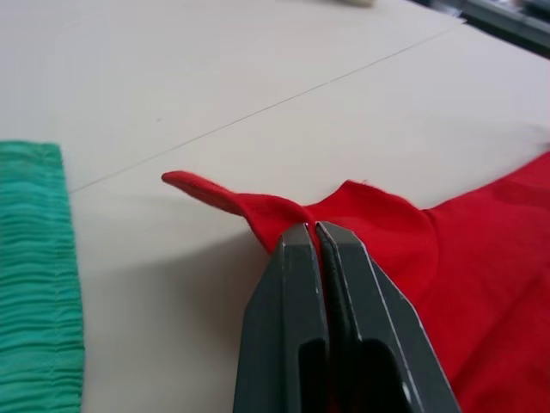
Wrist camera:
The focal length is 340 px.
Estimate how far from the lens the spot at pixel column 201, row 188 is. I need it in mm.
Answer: about 119 mm
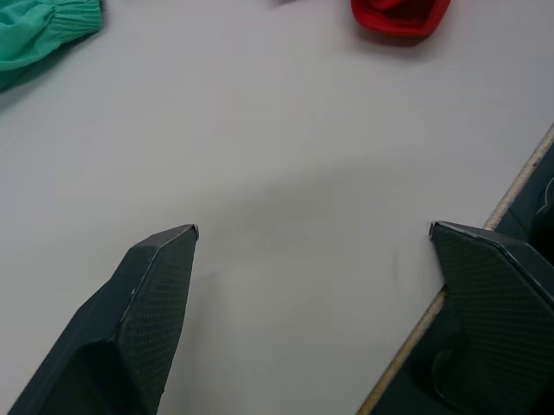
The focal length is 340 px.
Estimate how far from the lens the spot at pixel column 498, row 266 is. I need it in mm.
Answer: about 70 mm
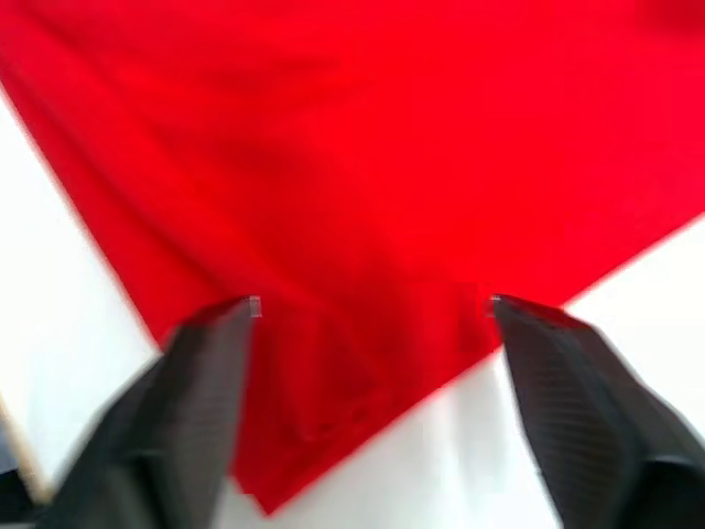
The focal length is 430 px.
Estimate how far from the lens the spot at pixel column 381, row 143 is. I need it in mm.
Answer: about 135 mm
